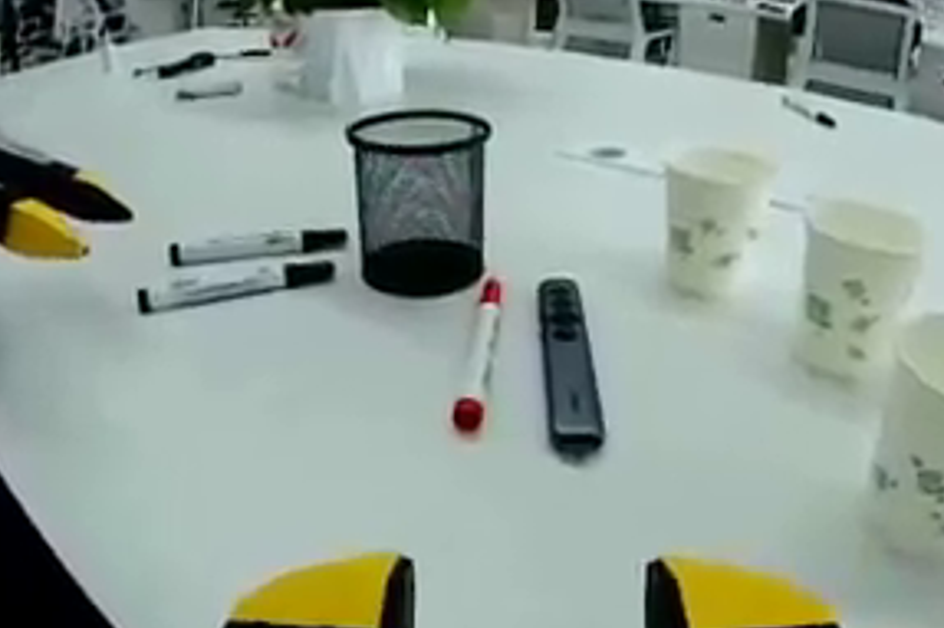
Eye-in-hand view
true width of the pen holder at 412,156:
0.074 metres
